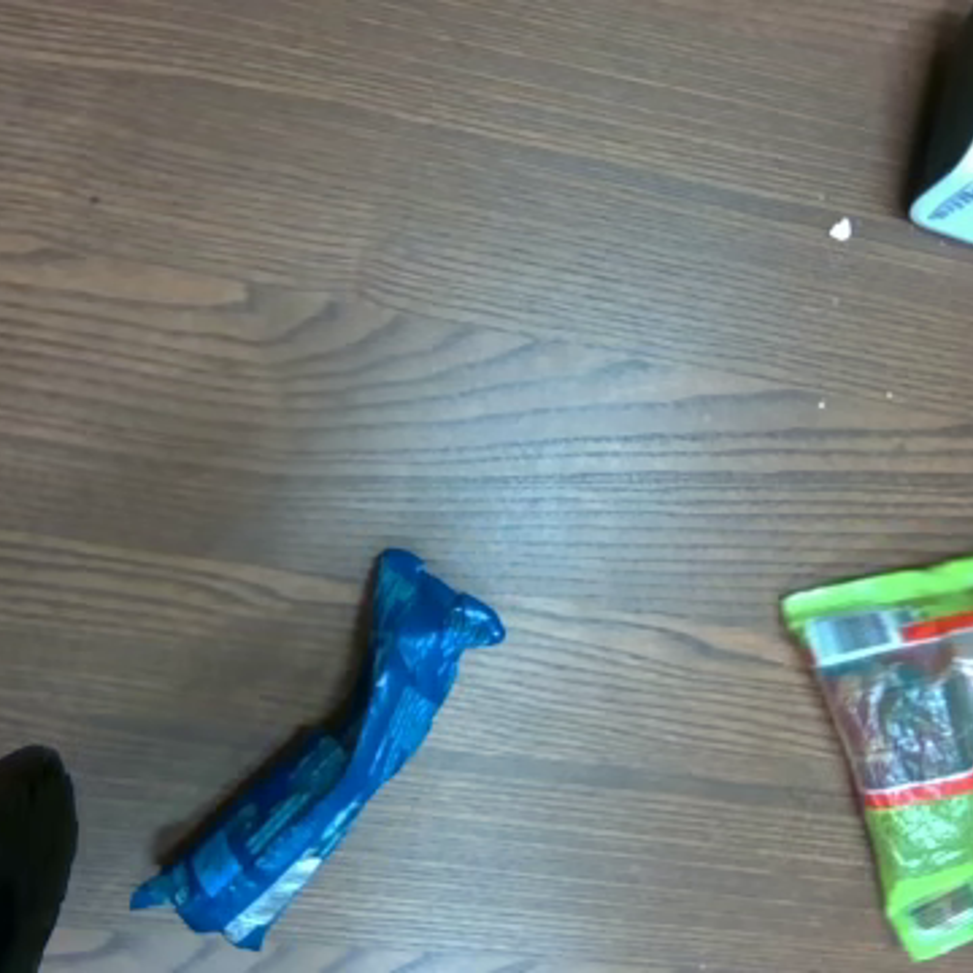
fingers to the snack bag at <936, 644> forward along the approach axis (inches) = 11.4
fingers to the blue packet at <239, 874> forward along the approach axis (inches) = 6.7
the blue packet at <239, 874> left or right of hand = left
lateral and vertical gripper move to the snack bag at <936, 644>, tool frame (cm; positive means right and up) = 20.5, -19.0
